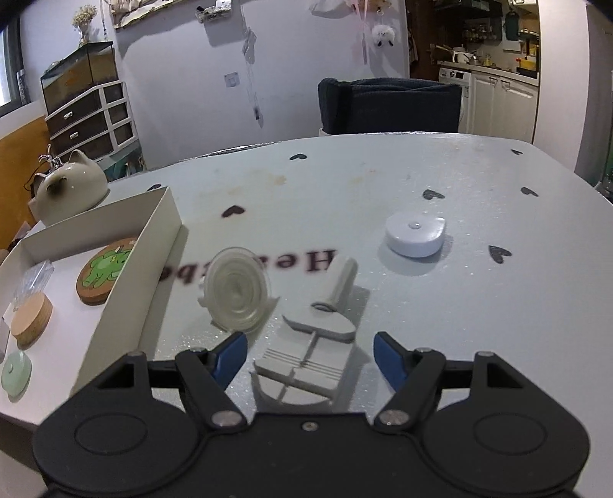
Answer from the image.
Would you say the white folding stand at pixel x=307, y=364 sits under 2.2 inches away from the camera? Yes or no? No.
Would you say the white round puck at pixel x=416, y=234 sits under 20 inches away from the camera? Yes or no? Yes.
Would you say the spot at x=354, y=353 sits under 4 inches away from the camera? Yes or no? No.
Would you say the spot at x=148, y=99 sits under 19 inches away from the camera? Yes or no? No.
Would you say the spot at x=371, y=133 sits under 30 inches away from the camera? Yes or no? Yes.
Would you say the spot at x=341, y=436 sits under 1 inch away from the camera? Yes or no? No.
